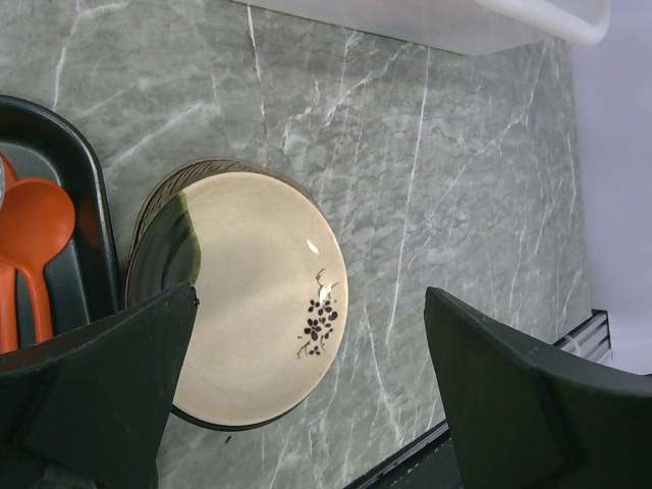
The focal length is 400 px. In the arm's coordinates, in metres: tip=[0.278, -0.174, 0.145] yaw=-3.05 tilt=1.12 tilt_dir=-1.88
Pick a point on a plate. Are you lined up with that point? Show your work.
Plate: at (238, 233)
Going straight down, the gripper lands at: (185, 288)
Offset right in the image ~ 0.025 m
Offset up in the image ~ 0.036 m
Image right, in the arm's axes = (cos(yaw), sin(yaw)) = (cos(-3.05), sin(-3.05)) = (-0.996, -0.091)
Image up, in the arm's axes = (-sin(yaw), cos(yaw)) = (0.091, -0.996)
Move = offset right * image right + offset up * image up = 0.025 * (-0.996, -0.091) + 0.036 * (0.091, -0.996) = (-0.022, -0.038) m
Goal = tip + move = (0.278, -0.174) + (-0.022, -0.038) = (0.256, -0.212) m
Length of the move = sqrt((-0.022)**2 + (-0.038)**2) = 0.044 m
Lined up (within 0.02 m)? 0.044 >= 0.02, so no
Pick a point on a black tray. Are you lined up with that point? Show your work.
Black tray: at (42, 143)
Going straight down, the gripper lands at: (185, 288)
Offset right in the image ~ -0.081 m
Offset up in the image ~ 0.074 m
Image right, in the arm's axes = (cos(yaw), sin(yaw)) = (cos(-3.05), sin(-3.05)) = (-0.996, -0.091)
Image up, in the arm's axes = (-sin(yaw), cos(yaw)) = (0.091, -0.996)
Move = offset right * image right + offset up * image up = -0.081 * (-0.996, -0.091) + 0.074 * (0.091, -0.996) = (0.087, -0.066) m
Goal = tip + move = (0.278, -0.174) + (0.087, -0.066) = (0.365, -0.240) m
Length of the move = sqrt(0.087**2 + (-0.066)**2) = 0.109 m
Lined up (within 0.02 m)? 0.109 >= 0.02, so no
